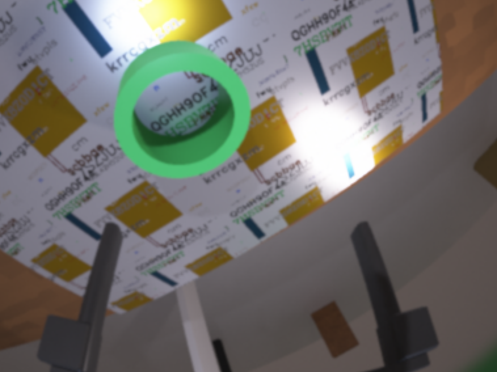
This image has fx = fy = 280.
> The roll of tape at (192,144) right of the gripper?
nope
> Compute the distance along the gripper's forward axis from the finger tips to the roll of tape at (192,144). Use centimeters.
approximately 12.4 centimeters
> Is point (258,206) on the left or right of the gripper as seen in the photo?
right
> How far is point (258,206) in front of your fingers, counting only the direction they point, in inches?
approximately 6.1 inches
